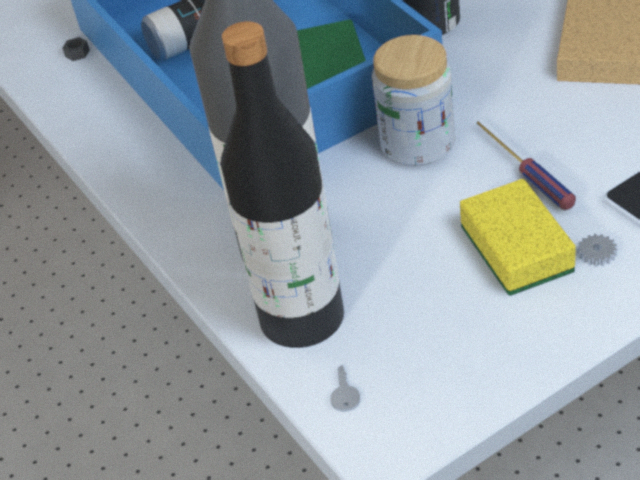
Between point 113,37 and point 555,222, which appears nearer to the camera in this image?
point 555,222

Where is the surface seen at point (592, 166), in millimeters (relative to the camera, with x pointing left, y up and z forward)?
(-260, 70, 1175)

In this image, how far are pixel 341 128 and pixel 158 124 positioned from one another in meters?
0.21

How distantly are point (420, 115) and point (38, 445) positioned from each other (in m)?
0.96

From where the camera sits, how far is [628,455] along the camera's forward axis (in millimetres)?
1696

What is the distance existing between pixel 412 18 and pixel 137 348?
89.0 cm

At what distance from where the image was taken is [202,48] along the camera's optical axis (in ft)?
3.19

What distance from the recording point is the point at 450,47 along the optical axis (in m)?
1.34

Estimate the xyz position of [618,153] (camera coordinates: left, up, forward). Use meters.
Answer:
(-0.287, 0.083, 1.183)

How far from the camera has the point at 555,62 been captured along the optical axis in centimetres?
129.7

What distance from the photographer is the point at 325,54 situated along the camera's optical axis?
1.29 metres

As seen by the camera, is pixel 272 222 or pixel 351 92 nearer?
pixel 272 222

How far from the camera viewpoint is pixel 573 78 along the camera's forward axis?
1266mm

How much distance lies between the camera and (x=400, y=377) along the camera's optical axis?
3.355 ft

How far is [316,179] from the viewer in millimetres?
958

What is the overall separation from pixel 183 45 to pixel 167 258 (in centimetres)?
31.2

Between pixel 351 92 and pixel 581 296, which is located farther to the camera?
pixel 351 92
